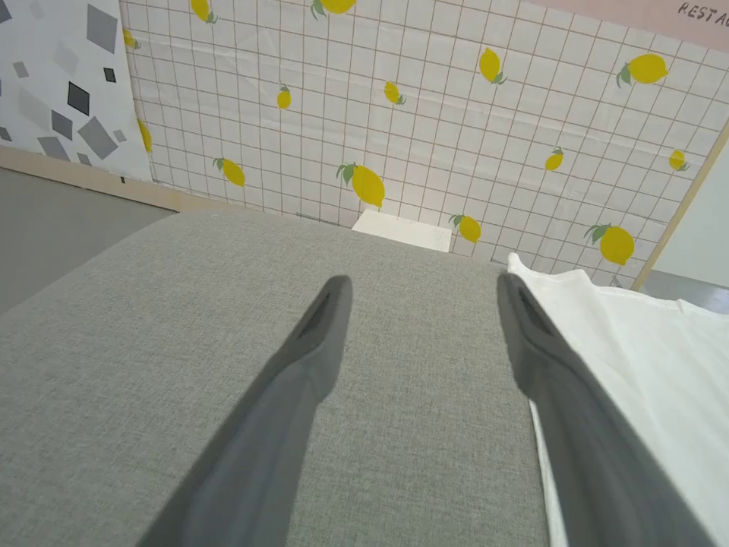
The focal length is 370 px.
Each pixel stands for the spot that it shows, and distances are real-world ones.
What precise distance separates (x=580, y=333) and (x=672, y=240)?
924 millimetres

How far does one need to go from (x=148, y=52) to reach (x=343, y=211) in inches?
21.74

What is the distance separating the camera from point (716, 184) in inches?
32.16

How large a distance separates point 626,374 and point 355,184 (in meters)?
0.74

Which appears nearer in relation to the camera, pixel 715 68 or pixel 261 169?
pixel 715 68

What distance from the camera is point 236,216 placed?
42.6 centimetres

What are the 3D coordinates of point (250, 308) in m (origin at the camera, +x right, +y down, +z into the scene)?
(-0.083, 0.025, 0.287)

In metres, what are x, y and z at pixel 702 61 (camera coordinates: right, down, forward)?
(0.608, -0.385, 0.580)

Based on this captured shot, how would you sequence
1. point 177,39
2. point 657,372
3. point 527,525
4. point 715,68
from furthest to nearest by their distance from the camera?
point 177,39 → point 715,68 → point 657,372 → point 527,525

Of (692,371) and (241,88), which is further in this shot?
(241,88)

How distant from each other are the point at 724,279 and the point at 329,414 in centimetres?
126.7

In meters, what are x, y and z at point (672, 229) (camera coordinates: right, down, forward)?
(0.677, -0.096, 0.743)

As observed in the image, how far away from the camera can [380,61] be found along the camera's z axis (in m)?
0.74

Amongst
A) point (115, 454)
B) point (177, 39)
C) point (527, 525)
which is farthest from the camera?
point (177, 39)

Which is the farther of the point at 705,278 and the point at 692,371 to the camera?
the point at 705,278

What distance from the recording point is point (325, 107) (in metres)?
0.82

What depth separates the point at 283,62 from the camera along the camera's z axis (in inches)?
31.18

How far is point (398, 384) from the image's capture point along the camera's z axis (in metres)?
0.23

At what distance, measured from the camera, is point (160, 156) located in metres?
1.01

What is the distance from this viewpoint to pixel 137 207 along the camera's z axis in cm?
110.3

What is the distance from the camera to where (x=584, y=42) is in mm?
622

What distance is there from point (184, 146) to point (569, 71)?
893mm

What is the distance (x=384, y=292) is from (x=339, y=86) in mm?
633
